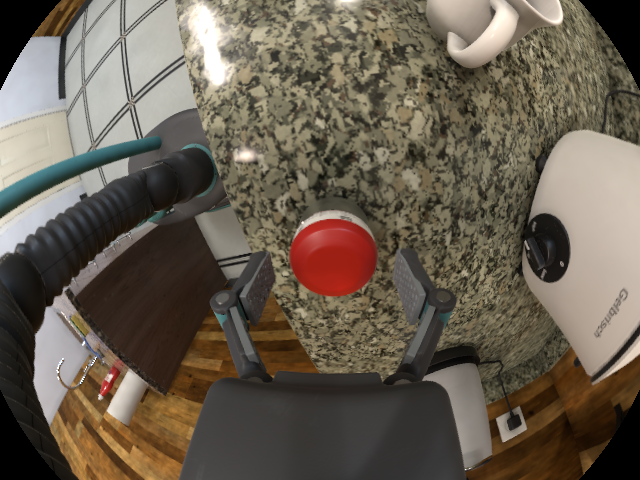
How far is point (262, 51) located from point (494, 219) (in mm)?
271

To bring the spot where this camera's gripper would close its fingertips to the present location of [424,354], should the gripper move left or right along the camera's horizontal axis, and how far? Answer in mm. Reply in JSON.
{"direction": "right", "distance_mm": 33}

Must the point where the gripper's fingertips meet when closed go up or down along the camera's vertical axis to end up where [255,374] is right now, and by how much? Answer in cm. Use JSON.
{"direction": "down", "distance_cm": 2.7}

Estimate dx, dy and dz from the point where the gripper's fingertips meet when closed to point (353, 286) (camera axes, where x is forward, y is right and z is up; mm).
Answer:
(9, 15, -13)

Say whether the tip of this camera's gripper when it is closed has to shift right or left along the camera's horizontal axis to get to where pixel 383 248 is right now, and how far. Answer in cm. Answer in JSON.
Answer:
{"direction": "right", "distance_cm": 5.2}

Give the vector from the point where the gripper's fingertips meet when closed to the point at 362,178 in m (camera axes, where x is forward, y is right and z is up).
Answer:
(0.033, 0.026, 0.070)

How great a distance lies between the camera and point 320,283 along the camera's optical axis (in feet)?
0.47

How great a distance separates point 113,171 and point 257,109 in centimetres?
171.3

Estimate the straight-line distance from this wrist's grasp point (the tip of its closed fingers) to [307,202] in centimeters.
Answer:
7.2

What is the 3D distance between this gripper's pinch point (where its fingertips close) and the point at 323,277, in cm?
1.0

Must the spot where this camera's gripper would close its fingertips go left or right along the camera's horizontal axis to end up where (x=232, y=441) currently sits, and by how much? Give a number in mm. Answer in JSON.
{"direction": "left", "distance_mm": 29}

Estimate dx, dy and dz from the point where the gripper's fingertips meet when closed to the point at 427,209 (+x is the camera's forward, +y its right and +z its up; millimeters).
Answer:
(41, 89, 47)

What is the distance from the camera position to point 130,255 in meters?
0.64

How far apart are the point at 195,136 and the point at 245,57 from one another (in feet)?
1.75

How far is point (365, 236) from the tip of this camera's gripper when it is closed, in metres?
0.03

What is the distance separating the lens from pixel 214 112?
0.14 m

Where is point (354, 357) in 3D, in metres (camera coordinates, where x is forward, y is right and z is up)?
(0.294, 0.054, -0.183)

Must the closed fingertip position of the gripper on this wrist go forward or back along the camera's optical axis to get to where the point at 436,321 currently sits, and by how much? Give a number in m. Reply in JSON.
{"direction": "back", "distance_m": 0.054}

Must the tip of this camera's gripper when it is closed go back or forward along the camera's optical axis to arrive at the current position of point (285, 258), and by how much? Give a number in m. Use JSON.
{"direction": "forward", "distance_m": 0.075}

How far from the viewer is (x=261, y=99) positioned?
0.14 m
